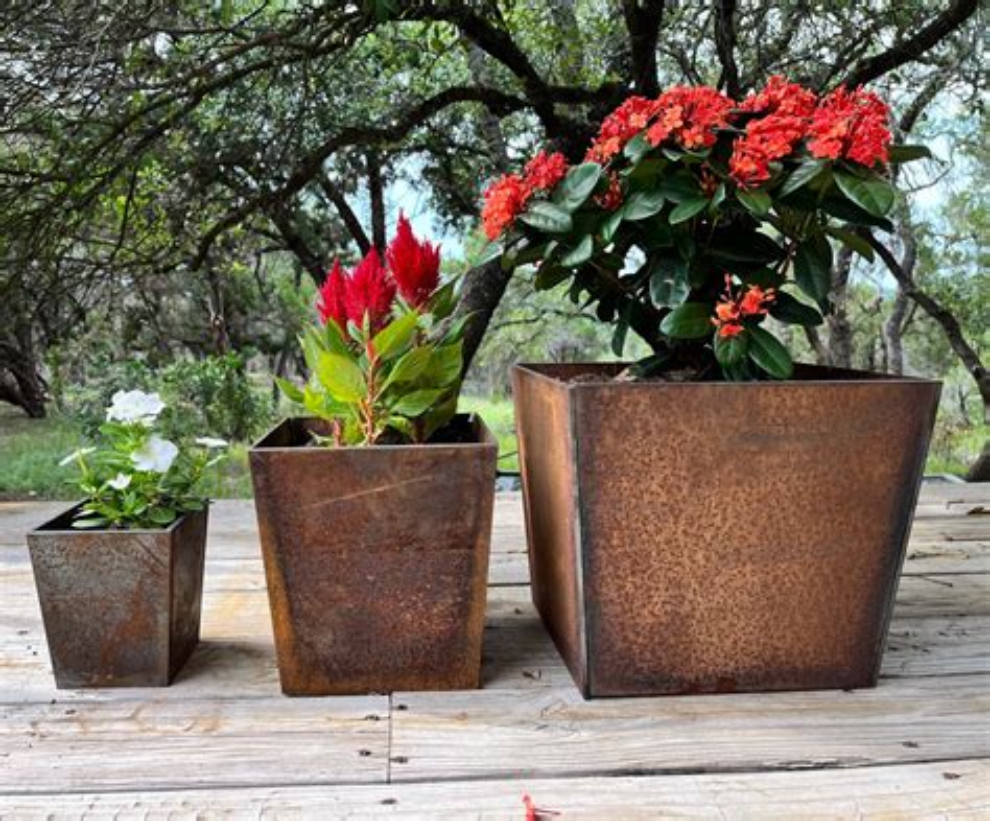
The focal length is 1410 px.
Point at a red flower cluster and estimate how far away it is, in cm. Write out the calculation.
Location: (381, 283)
Edge pixels: (320, 316), (439, 251)
Size in pixels = √((439 - 320)² + (316 - 251)²) = 136 px
Real size ≈ 11.2 cm
Depth = focal length · real size / size in pixels = 1410 · 11.2 / 136 = 116.1 cm
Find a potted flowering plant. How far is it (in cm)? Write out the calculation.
Location: (717, 408)
Edge pixels: (704, 90), (721, 688)
Size in pixels = √((721 - 704)² + (688 - 90)²) = 598 px
Real size ≈ 47.9 cm
Depth = focal length · real size / size in pixels = 1410 · 47.9 / 598 = 112.9 cm
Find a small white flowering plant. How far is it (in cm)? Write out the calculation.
Location: (140, 468)
Edge pixels: (74, 521), (222, 439)
Size in pixels = √((222 - 74)² + (521 - 439)²) = 169 px
Real size ≈ 14.2 cm
Depth = focal length · real size / size in pixels = 1410 · 14.2 / 169 = 118.5 cm
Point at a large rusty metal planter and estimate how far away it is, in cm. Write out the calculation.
Location: (719, 525)
Edge pixels: (527, 529), (907, 521)
Size in pixels = √((907 - 527)² + (529 - 521)²) = 380 px
Real size ≈ 30.5 cm
Depth = focal length · real size / size in pixels = 1410 · 30.5 / 380 = 113.2 cm
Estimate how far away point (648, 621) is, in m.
1.13
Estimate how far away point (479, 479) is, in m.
1.10
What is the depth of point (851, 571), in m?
1.14
